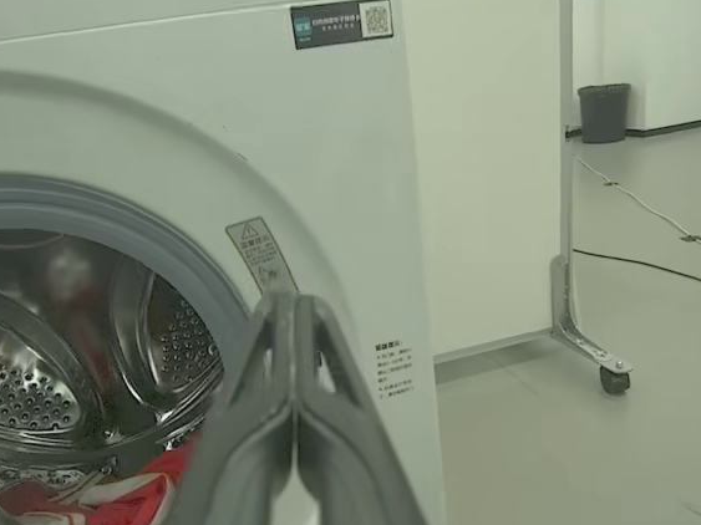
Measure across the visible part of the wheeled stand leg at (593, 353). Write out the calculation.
Actual span: about 21.3 cm
Endpoints: (551, 282), (617, 393)
Span in pixels = sqrt((617 - 551)^2 + (393 - 282)^2) = 129 px
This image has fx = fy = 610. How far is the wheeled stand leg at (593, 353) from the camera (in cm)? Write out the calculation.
Distance from the camera = focal length * actual span / span in pixels = 610 * 21.3 / 129 = 100.7 cm
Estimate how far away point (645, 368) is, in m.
1.058
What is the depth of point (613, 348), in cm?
112.7
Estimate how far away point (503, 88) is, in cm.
94.1
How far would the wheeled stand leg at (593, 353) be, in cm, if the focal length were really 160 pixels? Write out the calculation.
Distance from the camera = focal length * actual span / span in pixels = 160 * 21.3 / 129 = 26.4 cm
